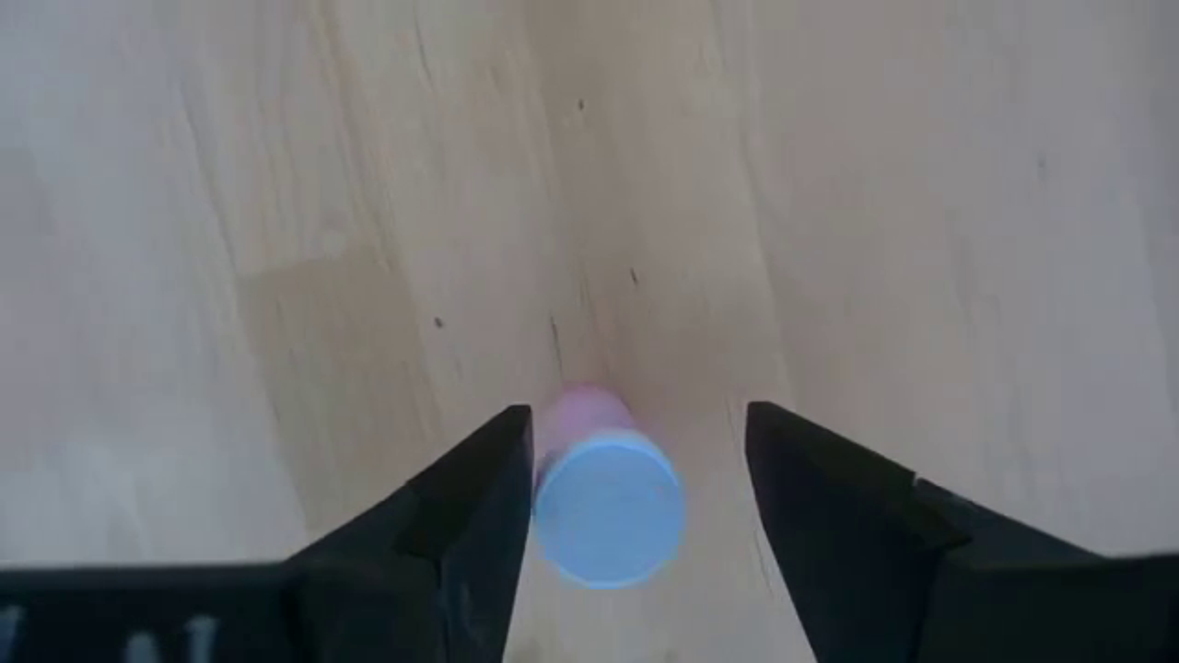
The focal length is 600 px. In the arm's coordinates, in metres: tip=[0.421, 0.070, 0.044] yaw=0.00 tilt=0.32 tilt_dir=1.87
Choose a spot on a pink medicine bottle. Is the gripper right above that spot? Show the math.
Pink medicine bottle: at (607, 496)
Where the gripper would land: (645, 423)
Error right in the picture ≈ -0.006 m
Error up in the picture ≈ -0.011 m
Picture right, in the arm's axes = (cos(yaw), sin(yaw)) = (cos(0.00), sin(0.00)) = (1.000, 0.000)
Picture up, in the arm's axes = (-sin(yaw), cos(yaw)) = (0.000, 1.000)
Move = error right * picture right + error up * picture up = -0.006 * (1.000, 0.000) + (-0.011) * (0.000, 1.000) = (-0.006, -0.011) m
New position = tip + move = (0.421, 0.070) + (-0.006, -0.011) = (0.415, 0.059) m
Length of the move = sqrt((-0.006)^2 + (-0.011)^2) = 0.013 m
Lined up (within 0.02 m)? 0.013 < 0.02, so yes
